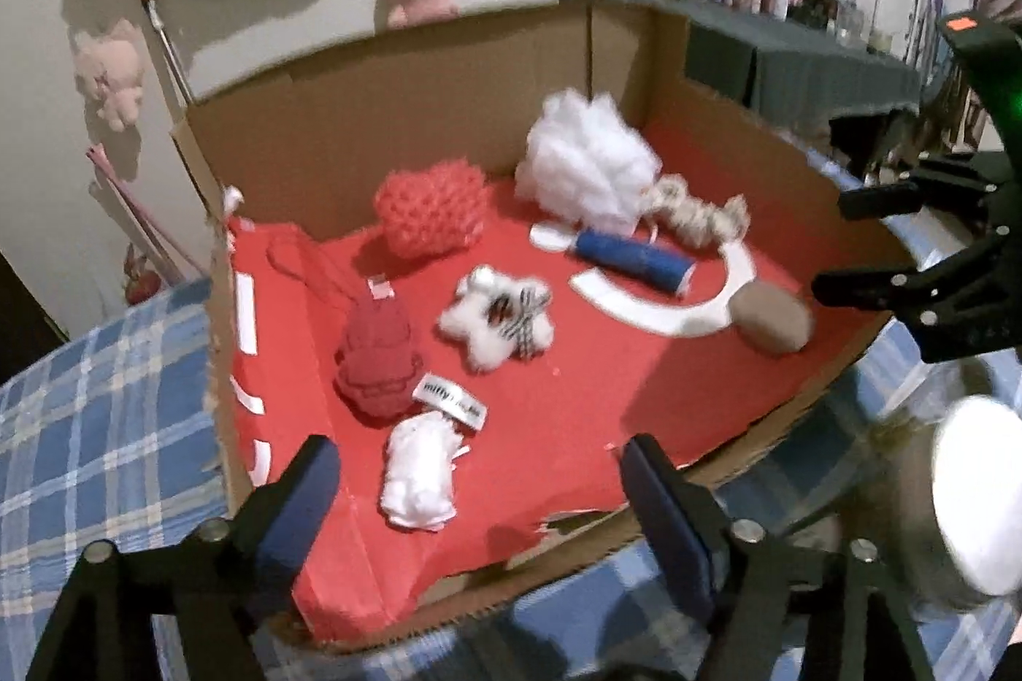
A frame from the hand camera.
**Tell me the width of the white plush at (420,474) in the real world. Report lengths in cm. Round it. Digits only.**
3

**Please determine how far apart the red plush at (381,359) and the white plush at (420,474) are. Report lengths in cm. Round it. Digits only.**
6

**Who's closer to the camera, the red plush at (381,359) or the white plush at (420,474)?**
white plush

